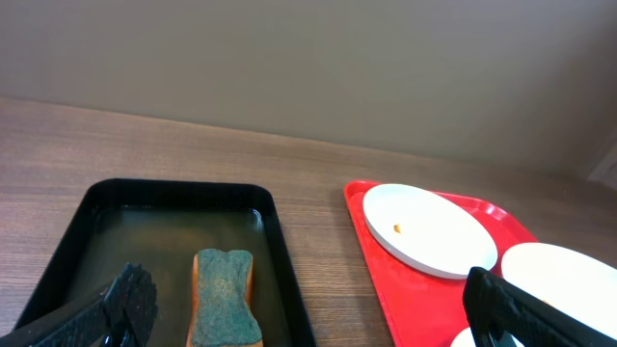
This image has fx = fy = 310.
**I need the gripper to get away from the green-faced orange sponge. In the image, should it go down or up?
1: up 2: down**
1

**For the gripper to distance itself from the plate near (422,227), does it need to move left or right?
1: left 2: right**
1

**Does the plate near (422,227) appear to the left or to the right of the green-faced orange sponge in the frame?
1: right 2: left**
1

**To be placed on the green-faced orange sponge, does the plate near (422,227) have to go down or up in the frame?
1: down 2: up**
1

